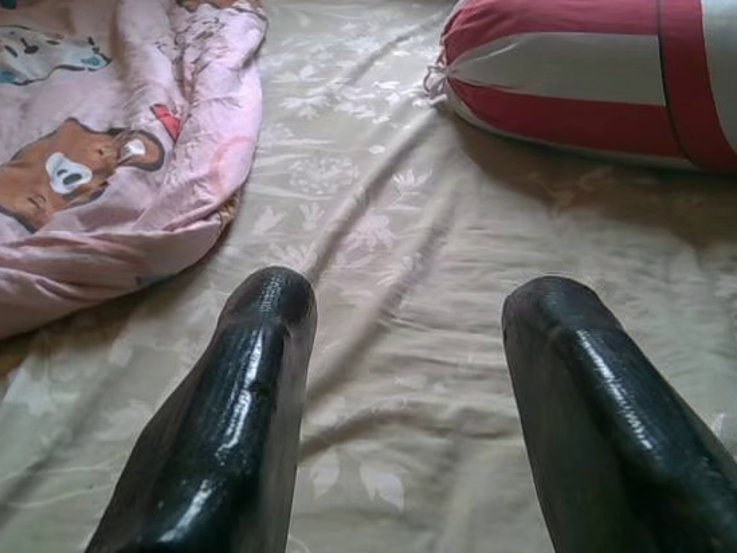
Looking at this photo, what's the depth of the spot at x=529, y=51 in cm? Just the number. 64.1
Quick one: depth of the spot at x=342, y=28 in cm? Just the number. 100.4
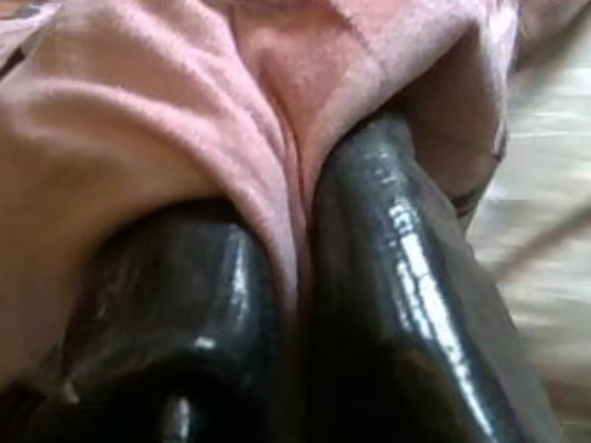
Looking at this photo, what's the depth of the spot at x=148, y=140 in cm? Just the number. 6.5
Quick one: depth of the spot at x=286, y=154 in cm? Just the number. 7.1
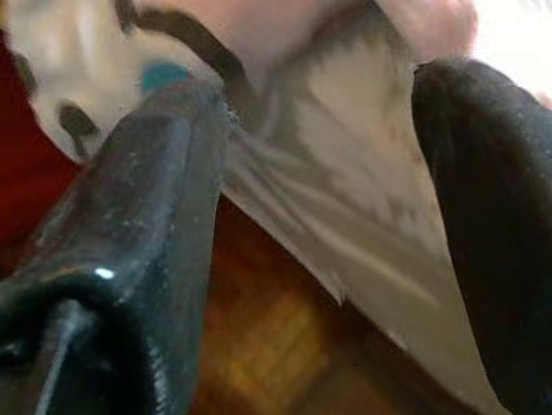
Looking at this photo, what's the depth of the spot at x=215, y=71 in cm? Just the number. 19.8
Quick one: depth of the spot at x=369, y=236 in cm? Just the number. 24.7
